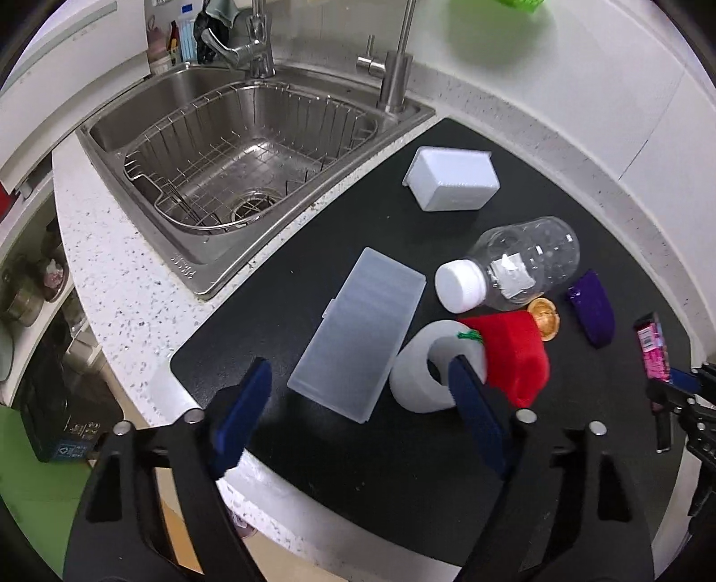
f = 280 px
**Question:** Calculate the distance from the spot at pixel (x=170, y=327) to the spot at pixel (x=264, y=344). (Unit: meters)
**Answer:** 0.073

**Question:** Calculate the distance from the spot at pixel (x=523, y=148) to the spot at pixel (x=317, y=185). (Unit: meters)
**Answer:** 0.340

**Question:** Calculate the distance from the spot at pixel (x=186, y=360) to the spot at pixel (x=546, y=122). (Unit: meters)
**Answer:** 0.509

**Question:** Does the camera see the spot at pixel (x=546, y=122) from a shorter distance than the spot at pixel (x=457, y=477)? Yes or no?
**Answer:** no

